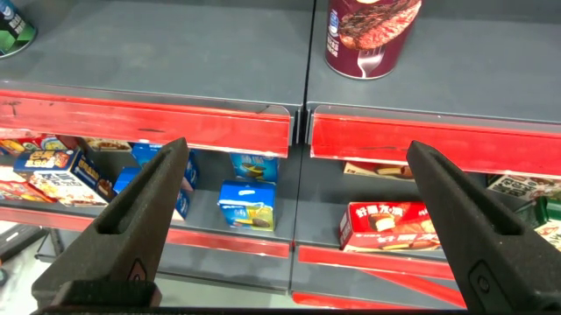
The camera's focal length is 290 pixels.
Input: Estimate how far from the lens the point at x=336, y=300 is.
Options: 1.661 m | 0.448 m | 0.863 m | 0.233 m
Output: 0.863 m
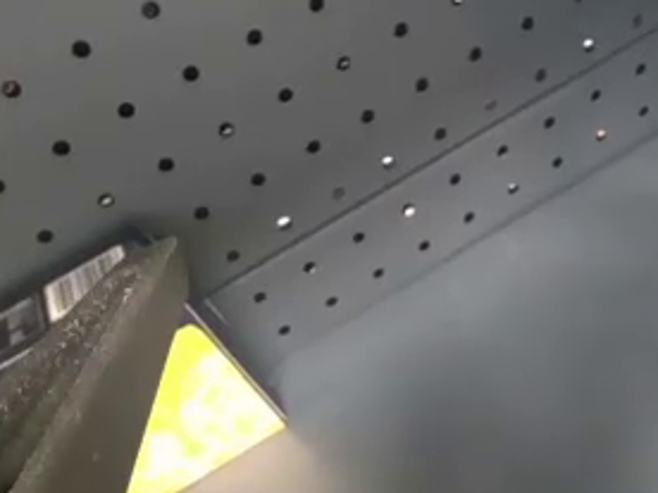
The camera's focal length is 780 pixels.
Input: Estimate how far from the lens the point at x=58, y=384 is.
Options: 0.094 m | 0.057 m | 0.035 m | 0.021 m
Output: 0.094 m
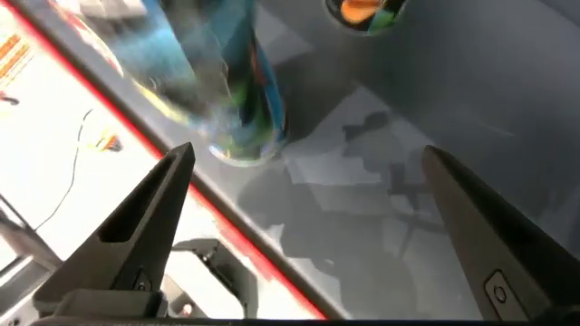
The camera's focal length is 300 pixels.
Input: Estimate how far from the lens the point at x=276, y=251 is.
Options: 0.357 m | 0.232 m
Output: 0.232 m
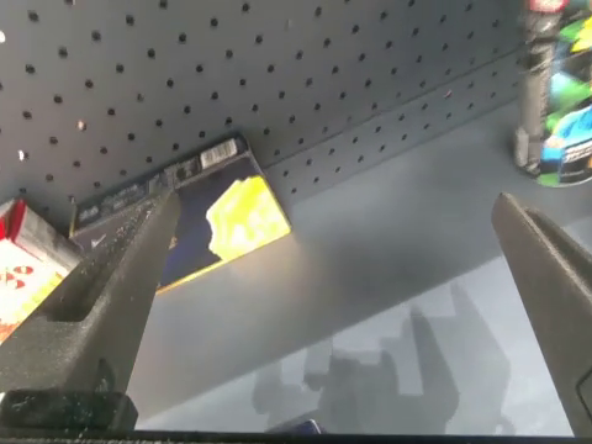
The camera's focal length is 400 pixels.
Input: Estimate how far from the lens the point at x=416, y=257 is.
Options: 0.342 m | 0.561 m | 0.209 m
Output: 0.342 m
